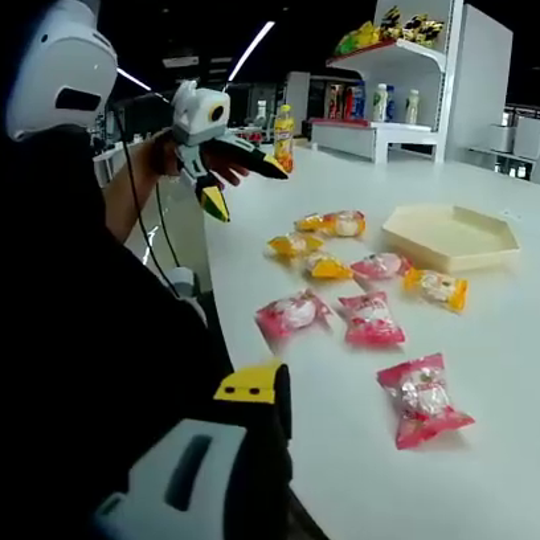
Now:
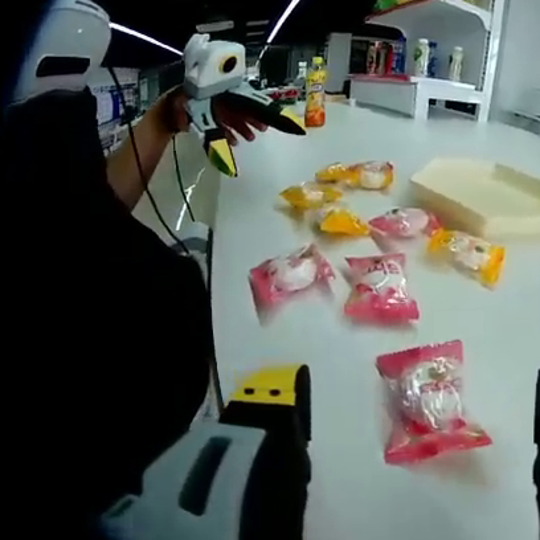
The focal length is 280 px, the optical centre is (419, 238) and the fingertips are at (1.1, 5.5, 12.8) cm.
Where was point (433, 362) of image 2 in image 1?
[422, 370]
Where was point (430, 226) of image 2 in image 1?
[403, 268]
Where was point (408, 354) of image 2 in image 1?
[401, 367]
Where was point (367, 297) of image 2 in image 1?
[362, 327]
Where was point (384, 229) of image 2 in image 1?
[365, 272]
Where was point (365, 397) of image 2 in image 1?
[371, 403]
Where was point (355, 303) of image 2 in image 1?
[353, 333]
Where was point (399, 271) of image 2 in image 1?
[384, 306]
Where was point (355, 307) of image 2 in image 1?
[354, 336]
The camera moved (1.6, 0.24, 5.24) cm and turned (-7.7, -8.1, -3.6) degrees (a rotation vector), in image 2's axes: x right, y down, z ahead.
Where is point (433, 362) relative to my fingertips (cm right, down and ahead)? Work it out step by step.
Match in image 1: (422, 370)
Lens distortion: too large to triangulate
Depth ≈ 14.1 cm
Right of the camera ≈ 0.8 cm
Down from the camera ≈ 6.7 cm
From the fingertips = (right, down, depth) - fingertips = (0.8, 6.7, 14.1) - (1.1, 5.5, 12.8) = (-0.3, 1.2, 1.3) cm
If I closed now, would that point be between the fingertips? maybe
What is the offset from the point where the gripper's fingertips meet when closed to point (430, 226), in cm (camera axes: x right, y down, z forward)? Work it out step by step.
Match in image 1: (403, 268)
Lens distortion: small
Without the rotation = (403, 268) rotated by (7.7, 8.1, 3.6) degrees = (442, 230)
Shift in x = 442 - 430 = 12 px
Pixels from centre = 442 - 419 = 23 px
Depth = (focal length × move right - pixels from centre × move ahead) / shift = (280 × 1.6 - 23 × 5.24) / 12 = (448 - 120.52) / 12 = 327.48 / 12 = 27.3 cm
Right of the camera = (x - centre x) × depth / focal length = (430 - 419) × 27.3 / 280 = 1.1 cm
Down from the camera = (y - centre y) × depth / focal length = (226 - 238) × 27.3 / 280 = -1.2 cm
From the fingertips = (right, down, depth) - fingertips = (1.1, -1.2, 27.3) - (1.1, 5.5, 12.8) = (0.0, -6.7, 14.5) cm
If I closed now, would that point be between the fingertips? no
